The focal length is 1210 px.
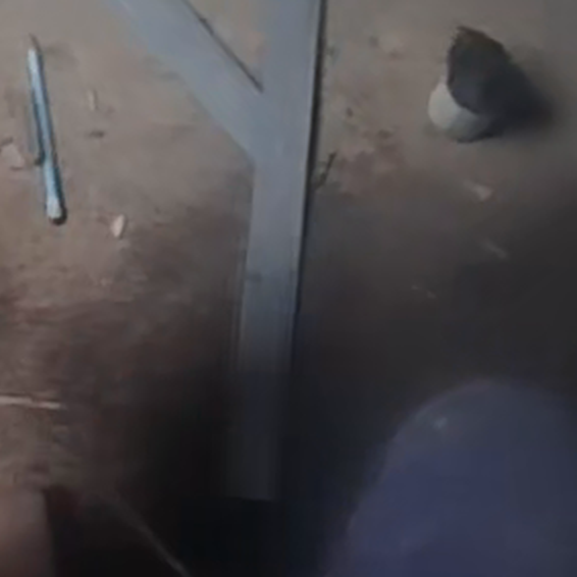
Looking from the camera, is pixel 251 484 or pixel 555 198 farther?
pixel 555 198

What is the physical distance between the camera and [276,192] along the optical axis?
0.97m

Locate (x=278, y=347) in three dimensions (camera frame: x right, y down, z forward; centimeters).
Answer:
(-0.8, 4.7, 96.6)

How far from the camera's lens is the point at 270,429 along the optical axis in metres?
0.96

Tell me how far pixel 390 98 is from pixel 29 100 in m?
0.30

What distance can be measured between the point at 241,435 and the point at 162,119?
267mm

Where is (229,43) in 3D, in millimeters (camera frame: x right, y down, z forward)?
(-49, -204, 997)

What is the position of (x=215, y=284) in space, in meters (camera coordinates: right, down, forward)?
(-0.060, -0.004, 0.984)

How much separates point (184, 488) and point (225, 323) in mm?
135

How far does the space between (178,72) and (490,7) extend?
289mm

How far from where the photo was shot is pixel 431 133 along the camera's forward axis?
1.01 m

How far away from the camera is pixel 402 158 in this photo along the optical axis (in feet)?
3.29

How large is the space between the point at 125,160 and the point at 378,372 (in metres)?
0.27

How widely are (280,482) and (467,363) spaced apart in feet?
0.58

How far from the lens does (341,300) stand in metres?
0.97

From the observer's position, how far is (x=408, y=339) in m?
0.97

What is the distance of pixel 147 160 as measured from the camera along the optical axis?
993 mm

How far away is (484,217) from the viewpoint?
0.99m

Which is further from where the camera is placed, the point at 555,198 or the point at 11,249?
the point at 555,198

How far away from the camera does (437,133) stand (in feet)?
3.29
